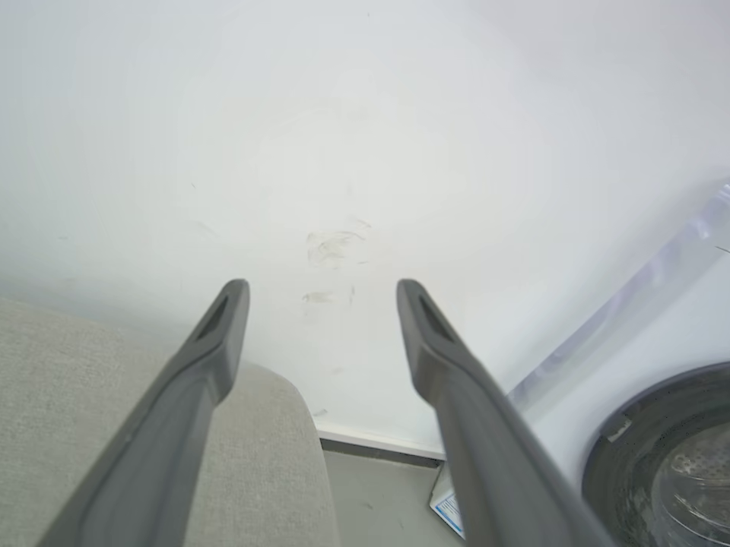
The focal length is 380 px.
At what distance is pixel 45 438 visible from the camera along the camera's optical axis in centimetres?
23.6

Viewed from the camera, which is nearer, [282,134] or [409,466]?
[282,134]

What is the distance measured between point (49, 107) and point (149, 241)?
7.56 inches

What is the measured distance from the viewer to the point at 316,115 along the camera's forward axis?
0.453 m

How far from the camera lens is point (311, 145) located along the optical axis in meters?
0.470

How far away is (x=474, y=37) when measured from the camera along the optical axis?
0.450 meters

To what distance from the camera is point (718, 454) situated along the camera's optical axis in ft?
1.883

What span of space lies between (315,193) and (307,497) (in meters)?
0.358

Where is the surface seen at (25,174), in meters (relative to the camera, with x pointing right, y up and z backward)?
(-0.417, 0.123, -0.401)

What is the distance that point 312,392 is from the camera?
70.6cm

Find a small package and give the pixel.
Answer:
(448, 509)

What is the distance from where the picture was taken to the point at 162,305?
21.20 inches

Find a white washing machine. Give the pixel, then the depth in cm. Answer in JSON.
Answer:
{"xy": [707, 327], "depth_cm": 55.8}

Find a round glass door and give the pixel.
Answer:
(707, 463)

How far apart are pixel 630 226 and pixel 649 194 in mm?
57

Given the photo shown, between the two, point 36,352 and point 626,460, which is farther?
point 626,460

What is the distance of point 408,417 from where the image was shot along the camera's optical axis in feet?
2.668

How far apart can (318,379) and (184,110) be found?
49.6 centimetres

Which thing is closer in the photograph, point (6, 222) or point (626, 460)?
point (6, 222)

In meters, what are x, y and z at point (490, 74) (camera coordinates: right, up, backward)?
(0.154, 0.248, -0.477)
